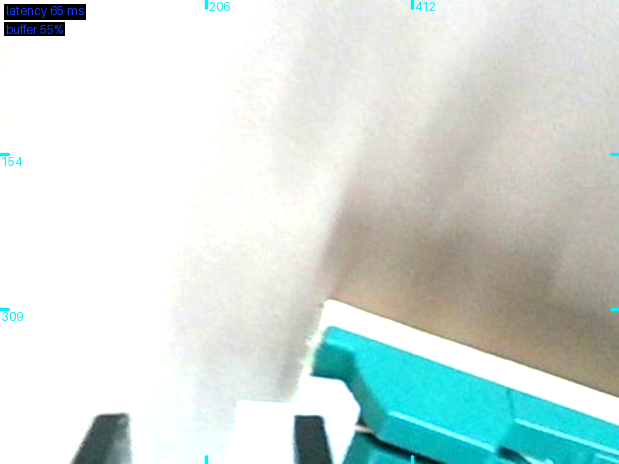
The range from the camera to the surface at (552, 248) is 20.5 centimetres.
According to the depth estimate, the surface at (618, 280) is 20.6 centimetres from the camera.
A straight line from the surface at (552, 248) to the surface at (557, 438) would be 5.0 centimetres long.
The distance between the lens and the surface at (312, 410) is 17.2 centimetres.
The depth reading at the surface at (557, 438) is 18.9 centimetres.
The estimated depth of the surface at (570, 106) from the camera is 19.2 centimetres.
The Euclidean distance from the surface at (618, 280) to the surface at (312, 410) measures 9.4 centimetres.
